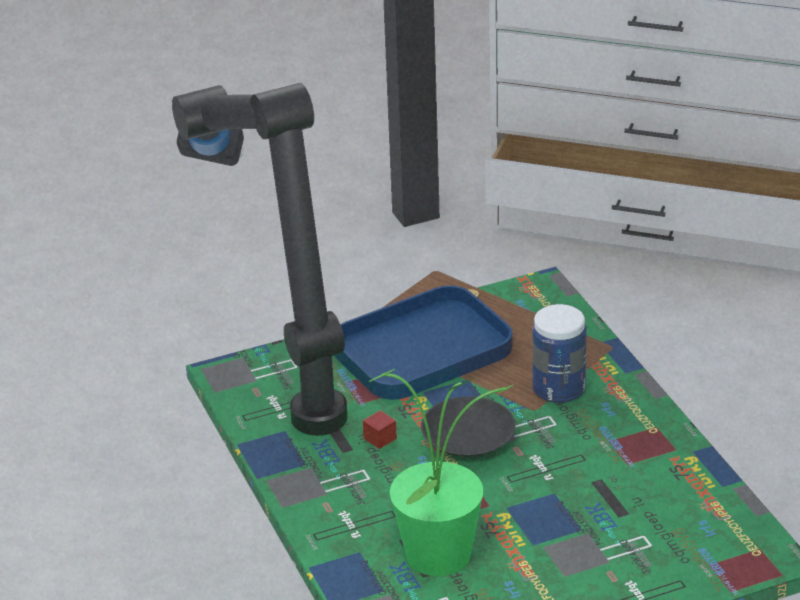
Judging by eye, the spot at pixel [648, 443] is 3.34 m from the camera.
The distance from the camera to the jar @ [559, 354] is 3.36 m.
The distance from the camera to the tray @ [423, 341] is 3.56 m.
As for the spot at pixel [702, 16] and the spot at pixel [468, 472], the farther away is the spot at pixel [702, 16].
The depth of the bowl @ [472, 428] is 3.37 m.
